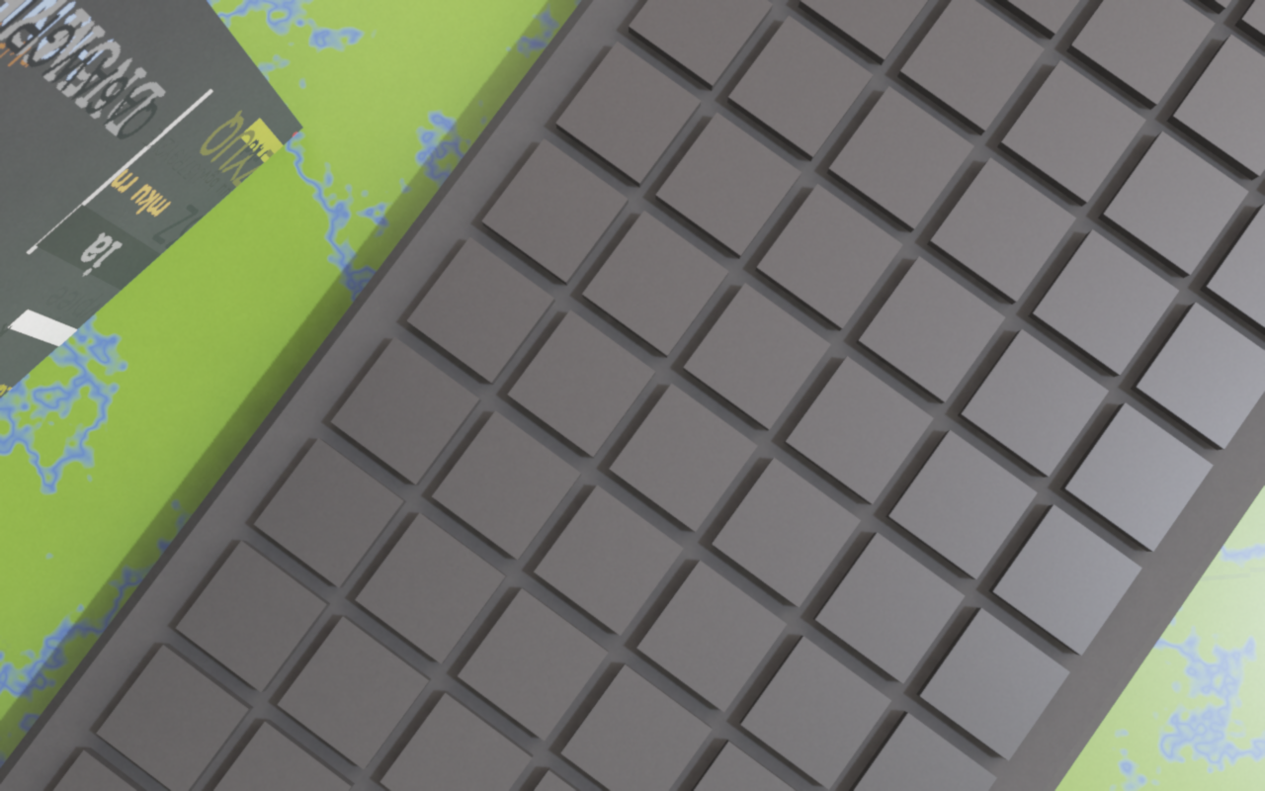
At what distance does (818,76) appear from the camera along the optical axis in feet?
0.779

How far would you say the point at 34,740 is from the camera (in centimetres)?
23.0

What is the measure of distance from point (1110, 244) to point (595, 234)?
0.258ft

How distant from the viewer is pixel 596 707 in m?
0.228

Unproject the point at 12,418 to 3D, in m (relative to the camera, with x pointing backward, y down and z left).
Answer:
(-0.249, 0.004, 0.100)

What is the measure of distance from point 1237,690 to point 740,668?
0.082 metres

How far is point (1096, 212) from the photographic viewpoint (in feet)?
0.782

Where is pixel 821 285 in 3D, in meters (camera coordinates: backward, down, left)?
(-0.234, -0.017, -0.029)

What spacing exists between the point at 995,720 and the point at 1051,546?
1.07 inches

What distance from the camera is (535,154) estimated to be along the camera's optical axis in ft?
0.774

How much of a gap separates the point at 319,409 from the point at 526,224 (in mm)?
42

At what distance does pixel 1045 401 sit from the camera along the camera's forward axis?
23.2cm

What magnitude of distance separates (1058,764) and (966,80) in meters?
0.105

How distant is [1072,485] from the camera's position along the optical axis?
0.759ft

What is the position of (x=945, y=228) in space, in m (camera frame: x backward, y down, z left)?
(-0.235, -0.025, -0.048)

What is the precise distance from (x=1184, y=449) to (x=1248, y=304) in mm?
25

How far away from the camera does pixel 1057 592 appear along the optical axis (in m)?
0.230

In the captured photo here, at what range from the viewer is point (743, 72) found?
0.789ft
